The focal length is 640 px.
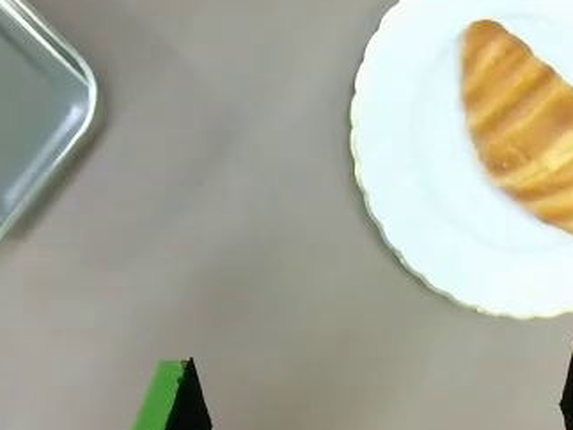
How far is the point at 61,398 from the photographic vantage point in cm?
37.6

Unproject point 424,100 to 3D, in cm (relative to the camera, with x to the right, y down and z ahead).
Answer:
(8.0, -6.6, 36.4)

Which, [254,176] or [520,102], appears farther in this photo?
[254,176]

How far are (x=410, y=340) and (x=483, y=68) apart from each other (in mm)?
167

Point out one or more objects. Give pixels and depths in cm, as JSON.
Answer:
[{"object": "bread", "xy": [534, 125], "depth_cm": 34.0}]

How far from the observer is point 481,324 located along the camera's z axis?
0.38 metres

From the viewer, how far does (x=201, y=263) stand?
0.38m

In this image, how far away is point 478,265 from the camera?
366mm

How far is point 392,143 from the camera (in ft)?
1.19

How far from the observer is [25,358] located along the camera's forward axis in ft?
1.23

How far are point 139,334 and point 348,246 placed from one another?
0.14 m

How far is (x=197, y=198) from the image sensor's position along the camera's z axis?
1.223 ft

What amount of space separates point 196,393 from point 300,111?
0.845 feet

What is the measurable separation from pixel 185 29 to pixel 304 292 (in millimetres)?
170

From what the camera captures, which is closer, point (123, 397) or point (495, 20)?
point (495, 20)

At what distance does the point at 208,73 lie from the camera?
0.37 meters

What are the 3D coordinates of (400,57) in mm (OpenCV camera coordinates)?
(65, -91, 360)

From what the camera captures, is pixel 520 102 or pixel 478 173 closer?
pixel 520 102
